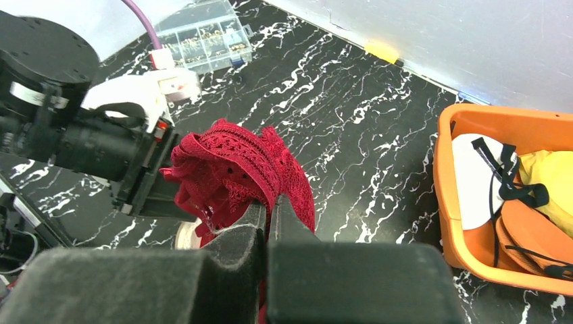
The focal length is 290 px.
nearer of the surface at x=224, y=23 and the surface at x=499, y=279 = The surface at x=499, y=279
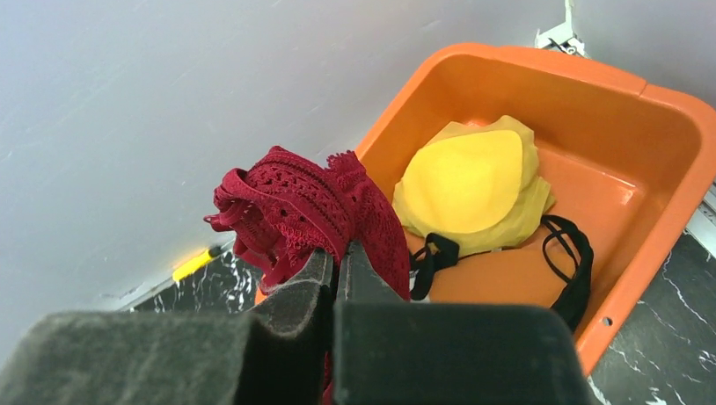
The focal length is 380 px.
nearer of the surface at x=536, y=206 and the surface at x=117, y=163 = The surface at x=536, y=206
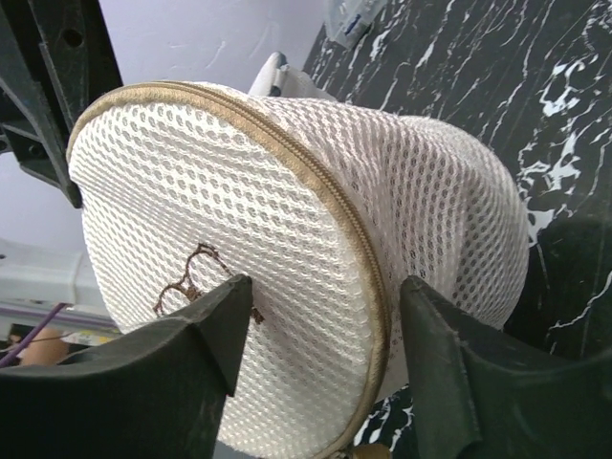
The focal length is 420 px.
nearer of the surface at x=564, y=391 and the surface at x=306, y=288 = The surface at x=564, y=391
